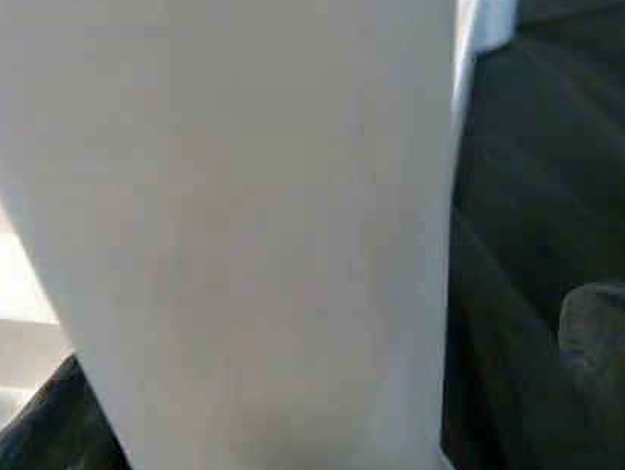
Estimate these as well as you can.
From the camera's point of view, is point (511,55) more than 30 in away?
no
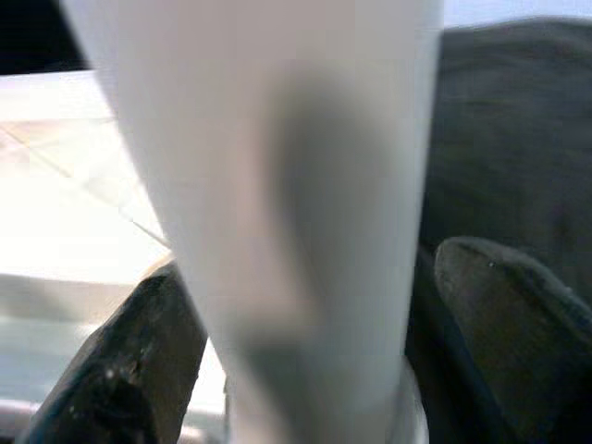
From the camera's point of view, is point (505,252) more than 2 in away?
yes
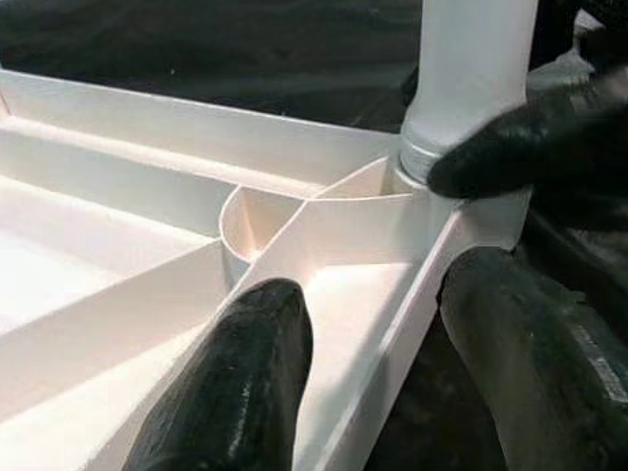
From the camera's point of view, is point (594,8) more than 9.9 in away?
no
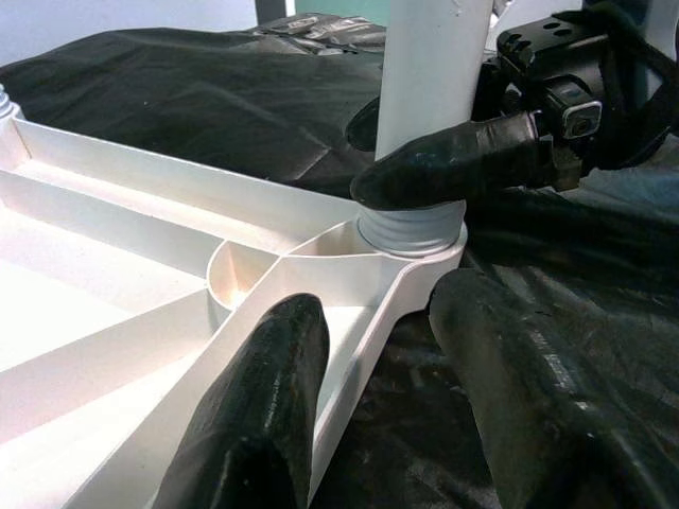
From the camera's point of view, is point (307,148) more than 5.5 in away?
yes
